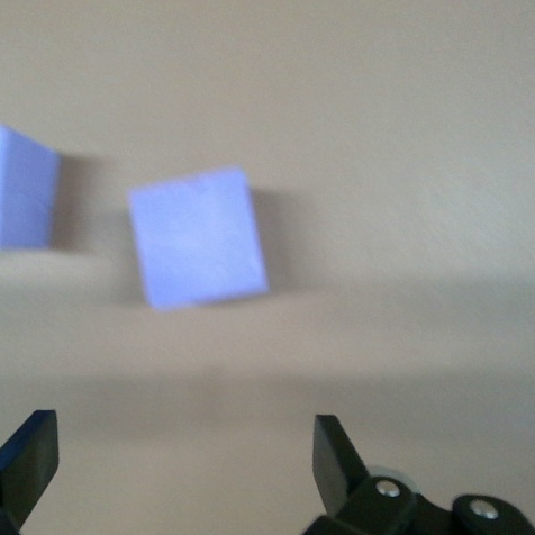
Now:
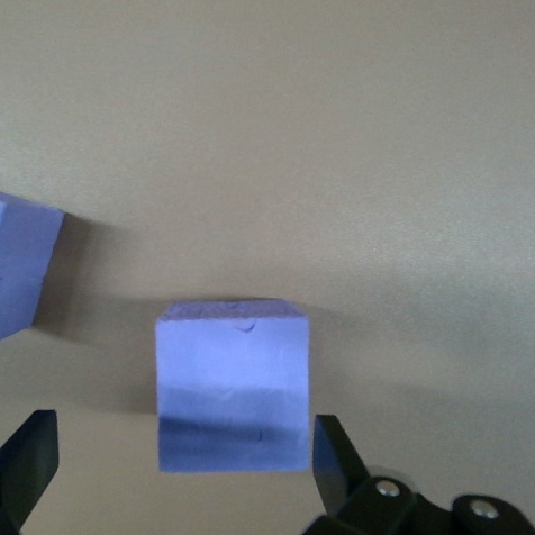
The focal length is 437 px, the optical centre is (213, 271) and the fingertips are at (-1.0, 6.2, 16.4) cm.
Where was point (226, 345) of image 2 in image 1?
[187, 205]
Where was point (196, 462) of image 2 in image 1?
[179, 294]
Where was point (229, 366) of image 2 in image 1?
[192, 219]
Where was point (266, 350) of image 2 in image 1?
[218, 201]
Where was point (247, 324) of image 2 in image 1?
[200, 185]
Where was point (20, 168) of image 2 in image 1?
[25, 123]
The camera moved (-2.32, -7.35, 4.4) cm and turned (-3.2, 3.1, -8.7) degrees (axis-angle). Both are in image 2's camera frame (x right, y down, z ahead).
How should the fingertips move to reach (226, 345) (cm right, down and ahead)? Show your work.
In image 1: (187, 205)
Lens distortion: small
With the camera's turn undone = (187, 205) rotated by (3.2, -3.1, 8.7) degrees = (175, 175)
Parallax in y = 175 - 345 = -170 px
Pixels from centre = 175 - 271 = -96 px
Depth = (focal length * move down - pixels from centre * move ahead) / parallax = (437 * (-7.35) - (-96) * 4.4) / (-170) = (-3211.95 - (-422.4)) / (-170) = -2789.55 / (-170) = 16.4 cm
Right of the camera = (x - centre x) * depth / focal length = (226 - 213) * 16.4 / 437 = 0.5 cm
Down from the camera = (y - centre y) * depth / focal length = (345 - 271) * 16.4 / 437 = 2.8 cm
From the fingertips = (right, down, depth) - fingertips = (0.5, 2.8, 16.4) - (-1.0, 6.2, 16.4) = (1.5, -3.4, 0.0) cm
Is that point where the fingertips would close? no
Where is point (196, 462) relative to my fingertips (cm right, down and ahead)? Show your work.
In image 1: (179, 294)
Lens distortion: small
With the camera's turn undone = (179, 294) rotated by (3.2, -3.1, 8.7) degrees = (154, 262)
Parallax in y = 262 - 462 = -200 px
Pixels from centre = 262 - 271 = -9 px
Depth = (focal length * move down - pixels from centre * move ahead) / parallax = (437 * (-7.35) - (-9) * 4.4) / (-200) = (-3211.95 - (-39.6)) / (-200) = -3172.35 / (-200) = 15.9 cm
Right of the camera = (x - centre x) * depth / focal length = (196 - 213) * 15.9 / 437 = -0.6 cm
Down from the camera = (y - centre y) * depth / focal length = (462 - 271) * 15.9 / 437 = 6.9 cm
From the fingertips = (right, down, depth) - fingertips = (-0.6, 6.9, 15.9) - (-1.0, 6.2, 16.4) = (0.4, 0.7, -0.5) cm
Is that point where the fingertips would close? yes
